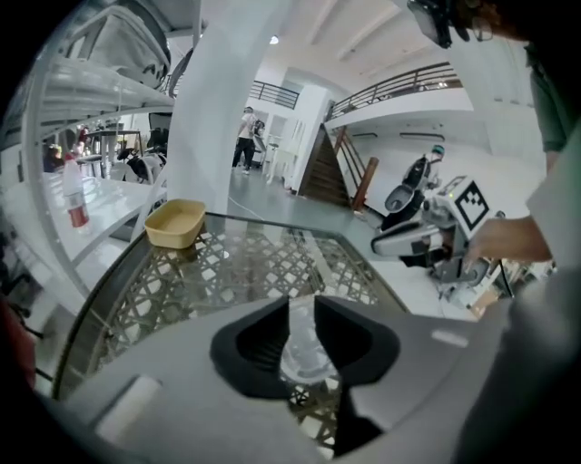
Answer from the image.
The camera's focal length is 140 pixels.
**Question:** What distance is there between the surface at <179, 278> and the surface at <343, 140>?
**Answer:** 4.99 meters

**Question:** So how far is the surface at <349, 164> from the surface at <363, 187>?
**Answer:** 1.06 meters

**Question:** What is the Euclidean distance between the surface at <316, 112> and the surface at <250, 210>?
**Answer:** 2.18 meters

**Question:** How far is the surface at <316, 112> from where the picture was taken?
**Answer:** 1.99 meters

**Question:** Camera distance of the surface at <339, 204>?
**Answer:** 2.89 meters

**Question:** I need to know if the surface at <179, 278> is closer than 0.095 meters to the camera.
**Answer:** no

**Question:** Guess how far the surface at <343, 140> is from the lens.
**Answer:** 3.80 meters

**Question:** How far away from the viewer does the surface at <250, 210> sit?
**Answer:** 1.37 meters

